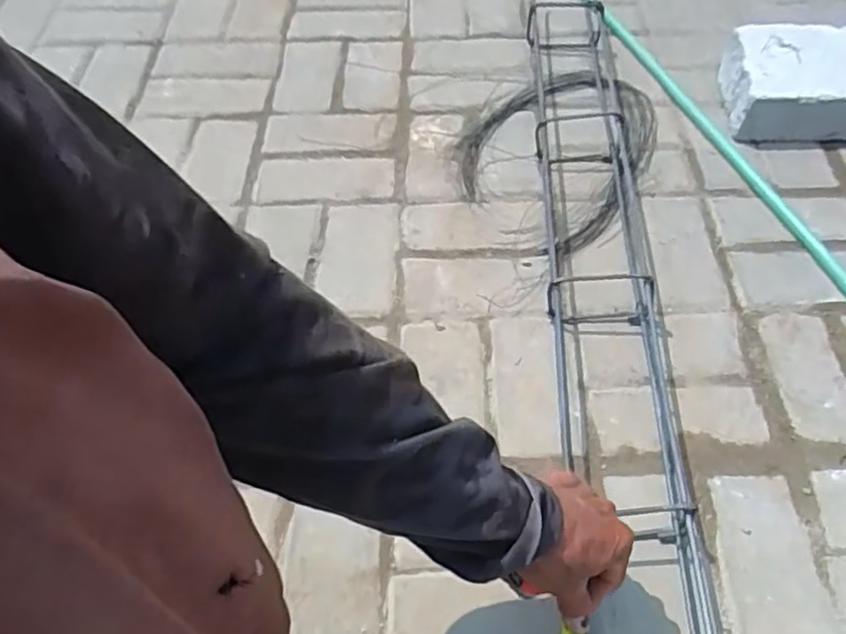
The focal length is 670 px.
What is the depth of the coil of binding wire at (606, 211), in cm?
100.1
